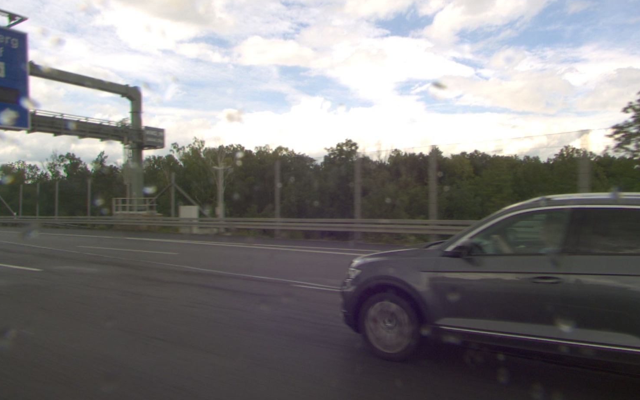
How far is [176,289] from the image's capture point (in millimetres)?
7823

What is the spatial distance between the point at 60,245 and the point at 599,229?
746 inches

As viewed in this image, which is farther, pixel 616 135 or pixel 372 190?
pixel 372 190

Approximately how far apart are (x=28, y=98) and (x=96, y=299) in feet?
78.2

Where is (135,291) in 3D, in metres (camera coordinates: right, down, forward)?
(-3.32, 1.58, 7.84)

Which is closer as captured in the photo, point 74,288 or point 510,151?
point 74,288

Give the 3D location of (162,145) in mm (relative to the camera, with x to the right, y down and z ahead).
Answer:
(-12100, -4061, 33444)

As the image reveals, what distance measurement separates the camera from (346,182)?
5645cm

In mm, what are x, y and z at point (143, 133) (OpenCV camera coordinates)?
(-13482, -4876, 33314)

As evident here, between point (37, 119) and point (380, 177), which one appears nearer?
point (37, 119)

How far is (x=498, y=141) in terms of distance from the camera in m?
17.1

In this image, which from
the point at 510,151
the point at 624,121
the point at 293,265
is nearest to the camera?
the point at 293,265

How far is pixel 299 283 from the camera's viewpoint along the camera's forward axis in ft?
27.4

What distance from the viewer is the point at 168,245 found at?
17.3 metres

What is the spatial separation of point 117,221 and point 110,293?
25.9 m

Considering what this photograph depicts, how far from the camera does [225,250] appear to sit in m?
15.1

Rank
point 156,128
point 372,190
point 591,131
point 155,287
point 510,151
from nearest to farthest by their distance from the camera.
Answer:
point 155,287, point 591,131, point 510,151, point 156,128, point 372,190

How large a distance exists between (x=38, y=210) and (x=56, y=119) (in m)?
22.9

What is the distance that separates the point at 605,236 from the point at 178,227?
2958cm

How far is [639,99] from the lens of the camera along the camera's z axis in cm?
3767

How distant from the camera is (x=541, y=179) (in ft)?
239

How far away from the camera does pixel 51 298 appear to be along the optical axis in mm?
7325

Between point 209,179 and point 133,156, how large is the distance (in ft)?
155
